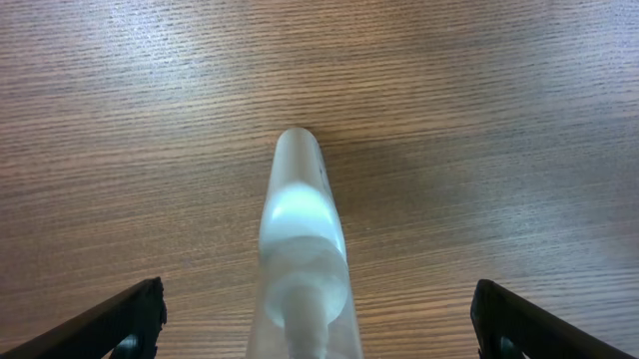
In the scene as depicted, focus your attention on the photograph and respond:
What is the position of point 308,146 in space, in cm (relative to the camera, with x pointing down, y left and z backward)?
(-1.7, 0.6, -15.9)

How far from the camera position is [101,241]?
0.717 ft

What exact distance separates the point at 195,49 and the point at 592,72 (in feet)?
0.755

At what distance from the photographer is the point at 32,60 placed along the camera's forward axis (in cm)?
17.4

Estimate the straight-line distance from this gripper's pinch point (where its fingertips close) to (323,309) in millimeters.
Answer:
8

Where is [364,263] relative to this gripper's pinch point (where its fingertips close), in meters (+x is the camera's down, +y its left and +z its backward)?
(0.027, -0.033, -0.140)

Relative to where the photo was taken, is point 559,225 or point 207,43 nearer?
point 207,43

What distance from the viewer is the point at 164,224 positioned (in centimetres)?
21.6

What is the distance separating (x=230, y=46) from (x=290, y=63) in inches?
1.32

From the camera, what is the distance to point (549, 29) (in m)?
0.180

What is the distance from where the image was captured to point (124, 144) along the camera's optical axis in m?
0.194

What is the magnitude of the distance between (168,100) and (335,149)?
10.2 centimetres

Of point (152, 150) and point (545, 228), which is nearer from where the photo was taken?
point (152, 150)

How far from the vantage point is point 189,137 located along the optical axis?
0.637 feet

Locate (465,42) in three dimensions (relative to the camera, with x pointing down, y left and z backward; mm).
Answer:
(-78, -81, -181)

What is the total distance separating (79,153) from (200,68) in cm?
9.3

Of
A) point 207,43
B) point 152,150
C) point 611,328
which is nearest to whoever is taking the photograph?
point 207,43

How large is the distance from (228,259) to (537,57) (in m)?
0.233

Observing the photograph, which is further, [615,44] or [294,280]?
[615,44]

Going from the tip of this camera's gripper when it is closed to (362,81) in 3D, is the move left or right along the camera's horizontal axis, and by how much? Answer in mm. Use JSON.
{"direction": "right", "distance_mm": 25}

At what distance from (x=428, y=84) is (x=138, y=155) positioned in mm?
179

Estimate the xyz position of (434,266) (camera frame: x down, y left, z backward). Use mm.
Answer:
(64, -84, -239)

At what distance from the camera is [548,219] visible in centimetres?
22.9

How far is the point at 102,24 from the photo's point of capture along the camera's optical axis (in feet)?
0.554

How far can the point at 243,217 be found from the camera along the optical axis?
0.217 m

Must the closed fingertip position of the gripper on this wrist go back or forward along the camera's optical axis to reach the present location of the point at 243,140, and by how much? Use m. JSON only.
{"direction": "forward", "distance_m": 0.101}

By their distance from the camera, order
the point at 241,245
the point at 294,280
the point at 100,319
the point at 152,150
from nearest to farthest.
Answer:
1. the point at 100,319
2. the point at 294,280
3. the point at 152,150
4. the point at 241,245
